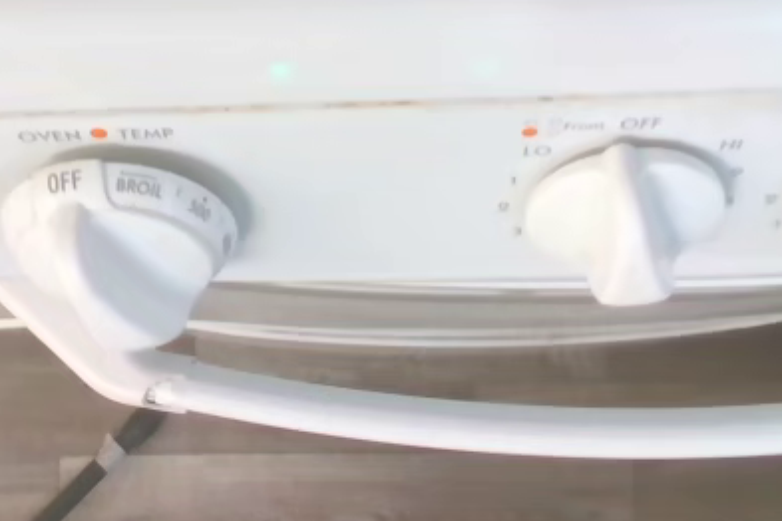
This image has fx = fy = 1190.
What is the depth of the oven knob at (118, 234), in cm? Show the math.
True span ≈ 4.1 cm
Opposite edges: (66, 298), (170, 172)
Apparent span = √((170 - 66)² + (298 - 172)²) = 163 px
Distance from the camera = focal length × true span / apparent span = 1190 × 4.1 / 163 = 29.9 cm
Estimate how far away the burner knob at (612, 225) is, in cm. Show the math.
True span ≈ 4.1 cm
Opposite edges: (579, 271), (670, 146)
Apparent span = √((670 - 579)² + (271 - 146)²) = 155 px
Distance from the camera = focal length × true span / apparent span = 1190 × 4.1 / 155 = 31.5 cm
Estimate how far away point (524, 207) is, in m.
0.319
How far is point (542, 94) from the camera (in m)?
0.285
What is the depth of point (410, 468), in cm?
125.4
